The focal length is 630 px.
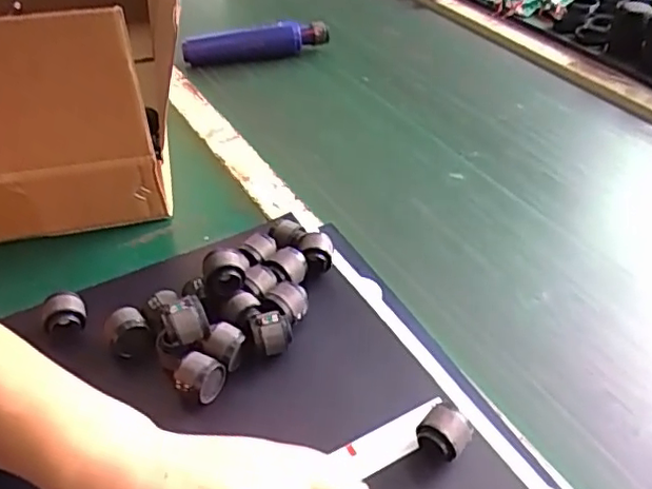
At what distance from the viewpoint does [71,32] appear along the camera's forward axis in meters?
0.447

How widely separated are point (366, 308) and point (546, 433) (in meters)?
0.152

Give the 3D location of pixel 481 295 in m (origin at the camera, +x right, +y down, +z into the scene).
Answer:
(0.128, 0.042, 0.518)

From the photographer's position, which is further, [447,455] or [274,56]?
[274,56]

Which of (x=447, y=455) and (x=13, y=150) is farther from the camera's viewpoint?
(x=13, y=150)

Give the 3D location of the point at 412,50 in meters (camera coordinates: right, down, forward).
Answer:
(0.114, -0.257, 0.835)

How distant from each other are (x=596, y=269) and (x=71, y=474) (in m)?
0.426

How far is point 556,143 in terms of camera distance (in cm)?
68.7

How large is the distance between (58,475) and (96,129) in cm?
28.0

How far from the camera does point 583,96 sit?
740 millimetres

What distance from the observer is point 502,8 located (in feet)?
3.049

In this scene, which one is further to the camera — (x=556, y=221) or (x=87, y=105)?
(x=556, y=221)

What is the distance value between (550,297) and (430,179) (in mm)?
176

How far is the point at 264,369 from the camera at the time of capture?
0.450 m

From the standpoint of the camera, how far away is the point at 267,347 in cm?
43.5

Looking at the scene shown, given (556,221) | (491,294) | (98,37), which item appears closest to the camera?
(98,37)

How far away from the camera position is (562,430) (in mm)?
419

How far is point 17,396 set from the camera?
1.068 ft

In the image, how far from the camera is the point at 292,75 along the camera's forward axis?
80.5 cm

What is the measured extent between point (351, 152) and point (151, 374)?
1.208 feet

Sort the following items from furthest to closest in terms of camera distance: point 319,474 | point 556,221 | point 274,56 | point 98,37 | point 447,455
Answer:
point 274,56 > point 556,221 > point 98,37 > point 447,455 > point 319,474

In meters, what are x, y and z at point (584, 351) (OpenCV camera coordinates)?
(0.190, 0.079, 0.464)

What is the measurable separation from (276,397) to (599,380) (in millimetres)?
227
